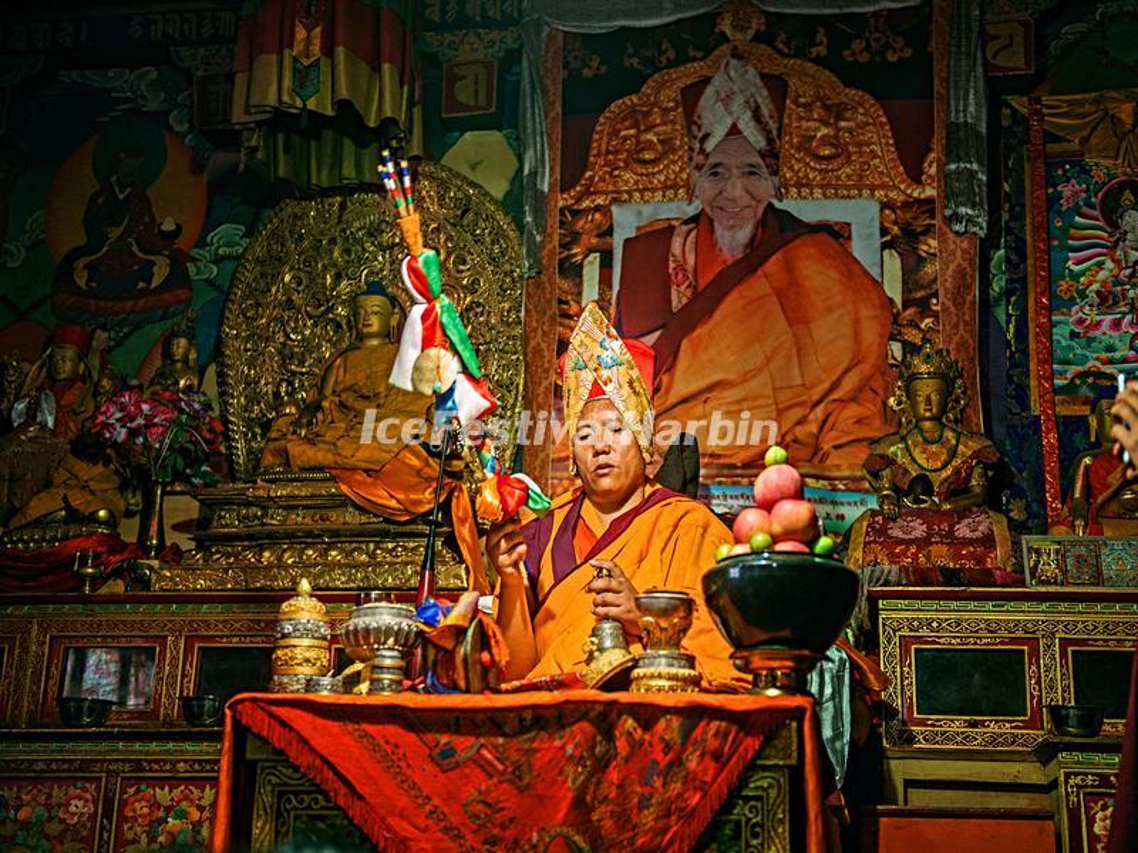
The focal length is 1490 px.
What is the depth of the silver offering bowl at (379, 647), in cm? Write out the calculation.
Endpoints: (379, 601), (379, 693)
Actual size: about 20.9 cm
Size in the image = 693 - 601 = 92 px
Depth = focal length * actual size / size in the image = 1490 * 20.9 / 92 = 338.5 cm
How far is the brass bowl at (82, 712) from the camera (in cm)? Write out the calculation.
Endpoints: (57, 705), (114, 705)
Actual size: about 18.4 cm
Size in the image = 114 - 57 = 57 px
Depth = focal length * actual size / size in the image = 1490 * 18.4 / 57 = 481.0 cm
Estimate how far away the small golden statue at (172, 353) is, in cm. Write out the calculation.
Endpoints: (184, 314), (183, 391)
Actual size: about 31.3 cm
Size in the image = sqrt((184 - 183)^2 + (391 - 314)^2) = 77 px
Depth = focal length * actual size / size in the image = 1490 * 31.3 / 77 = 605.7 cm
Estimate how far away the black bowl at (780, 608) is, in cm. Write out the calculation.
Endpoints: (702, 588), (859, 593)
Actual size: about 31.5 cm
Size in the image = sqrt((859 - 702)^2 + (593 - 588)^2) = 157 px
Depth = focal length * actual size / size in the image = 1490 * 31.5 / 157 = 298.9 cm
